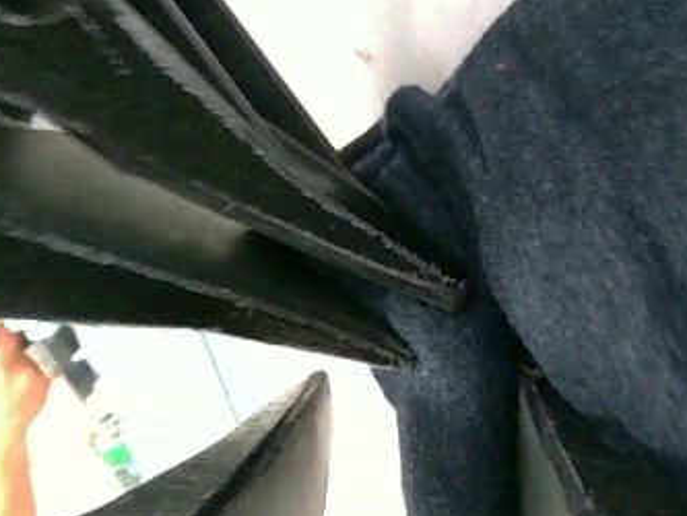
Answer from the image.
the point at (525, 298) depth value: 4.5 in
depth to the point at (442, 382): 5.2 in
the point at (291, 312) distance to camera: 4.6 in
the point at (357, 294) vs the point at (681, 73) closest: the point at (681, 73)
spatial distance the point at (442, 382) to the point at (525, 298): 1.0 in
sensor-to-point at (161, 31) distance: 4.2 in
